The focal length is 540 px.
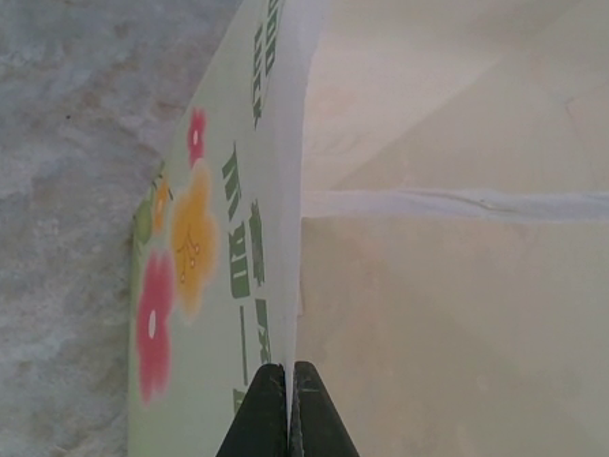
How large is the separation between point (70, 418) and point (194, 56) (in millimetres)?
254

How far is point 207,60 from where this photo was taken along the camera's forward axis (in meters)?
0.389

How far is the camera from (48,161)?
0.321 m

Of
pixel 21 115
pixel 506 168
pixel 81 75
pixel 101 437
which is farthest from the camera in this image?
pixel 81 75

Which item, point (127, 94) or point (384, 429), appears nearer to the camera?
point (384, 429)

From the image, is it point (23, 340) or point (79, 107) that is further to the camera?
point (79, 107)

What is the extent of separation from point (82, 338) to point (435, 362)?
19.9 centimetres

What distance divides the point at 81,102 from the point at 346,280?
20.8 cm

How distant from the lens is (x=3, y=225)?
30.0 centimetres

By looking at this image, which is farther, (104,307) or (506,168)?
(104,307)

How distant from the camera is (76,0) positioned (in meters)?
0.360

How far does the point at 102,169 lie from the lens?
1.095 ft

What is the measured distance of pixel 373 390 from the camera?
31.9cm

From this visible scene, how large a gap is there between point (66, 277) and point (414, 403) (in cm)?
21.2

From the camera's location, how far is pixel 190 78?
0.379m

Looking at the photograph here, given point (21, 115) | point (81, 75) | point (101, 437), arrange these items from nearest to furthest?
point (101, 437) → point (21, 115) → point (81, 75)

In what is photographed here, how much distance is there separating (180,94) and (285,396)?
326 millimetres

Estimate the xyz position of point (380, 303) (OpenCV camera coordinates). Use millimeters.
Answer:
(47, 46, 332)

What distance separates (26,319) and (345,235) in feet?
0.635

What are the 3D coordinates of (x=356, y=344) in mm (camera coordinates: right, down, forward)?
(31, 71, 332)

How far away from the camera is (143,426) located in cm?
25.3

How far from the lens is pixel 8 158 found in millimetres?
312

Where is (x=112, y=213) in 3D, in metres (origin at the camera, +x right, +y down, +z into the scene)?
(-0.120, -0.009, 0.329)
